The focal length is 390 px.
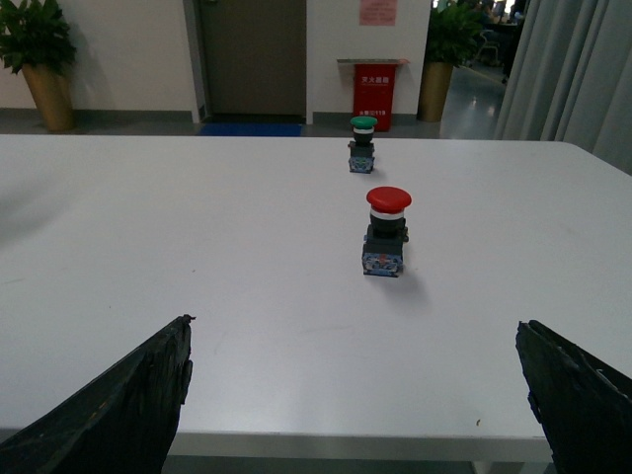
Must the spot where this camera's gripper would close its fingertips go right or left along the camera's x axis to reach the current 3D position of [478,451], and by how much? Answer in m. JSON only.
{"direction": "right", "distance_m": 0.090}

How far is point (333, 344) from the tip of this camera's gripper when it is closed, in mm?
201

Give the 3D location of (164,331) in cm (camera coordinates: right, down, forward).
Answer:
(-3.5, 2.0, 9.0)

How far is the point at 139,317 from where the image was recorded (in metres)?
0.318

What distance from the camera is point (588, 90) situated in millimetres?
1054

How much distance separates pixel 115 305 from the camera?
1.080 ft

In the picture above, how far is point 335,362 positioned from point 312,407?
39 millimetres

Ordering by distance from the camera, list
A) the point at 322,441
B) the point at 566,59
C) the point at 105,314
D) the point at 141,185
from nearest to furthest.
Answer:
the point at 322,441
the point at 105,314
the point at 141,185
the point at 566,59

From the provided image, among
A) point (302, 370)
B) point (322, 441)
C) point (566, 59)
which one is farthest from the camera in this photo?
point (566, 59)

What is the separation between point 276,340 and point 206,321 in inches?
2.42

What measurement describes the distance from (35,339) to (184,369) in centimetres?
27.2

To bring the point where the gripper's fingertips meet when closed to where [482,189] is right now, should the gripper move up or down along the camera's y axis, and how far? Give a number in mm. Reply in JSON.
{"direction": "up", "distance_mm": 96}

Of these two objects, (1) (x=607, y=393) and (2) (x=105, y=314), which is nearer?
(1) (x=607, y=393)

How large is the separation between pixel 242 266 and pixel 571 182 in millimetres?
494

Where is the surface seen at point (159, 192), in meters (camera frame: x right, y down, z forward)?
(-0.210, -0.067, 0.524)

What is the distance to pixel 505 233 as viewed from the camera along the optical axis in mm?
437

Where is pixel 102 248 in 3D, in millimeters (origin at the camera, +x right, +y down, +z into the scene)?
(-222, 6, 404)

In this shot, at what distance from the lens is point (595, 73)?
1032mm

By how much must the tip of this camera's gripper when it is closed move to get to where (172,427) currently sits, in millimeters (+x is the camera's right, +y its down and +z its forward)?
(-42, 21, -9)

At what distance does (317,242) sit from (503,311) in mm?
188

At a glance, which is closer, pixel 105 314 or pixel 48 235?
pixel 105 314

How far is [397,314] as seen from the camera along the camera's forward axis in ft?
1.057

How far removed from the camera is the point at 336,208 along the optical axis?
48.4 cm

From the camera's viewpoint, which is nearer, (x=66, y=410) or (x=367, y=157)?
(x=66, y=410)

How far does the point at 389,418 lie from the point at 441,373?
0.054m

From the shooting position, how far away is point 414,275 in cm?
36.9

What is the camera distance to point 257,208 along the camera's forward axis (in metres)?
0.483
